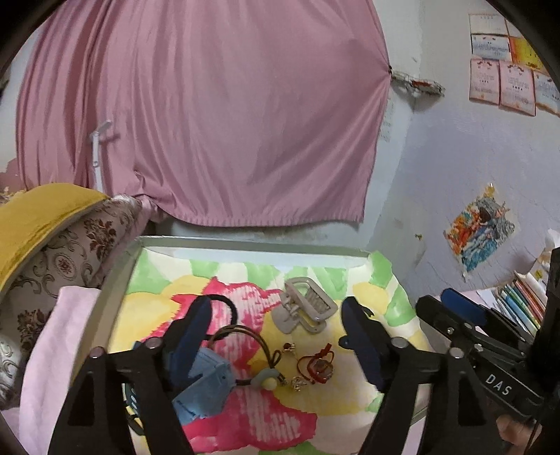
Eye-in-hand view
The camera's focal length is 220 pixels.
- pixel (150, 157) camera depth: 91 centimetres
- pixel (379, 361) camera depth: 7 centimetres
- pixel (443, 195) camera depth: 81 centimetres
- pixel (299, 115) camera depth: 90 centimetres
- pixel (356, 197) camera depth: 117 centimetres
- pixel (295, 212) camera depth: 117 centimetres
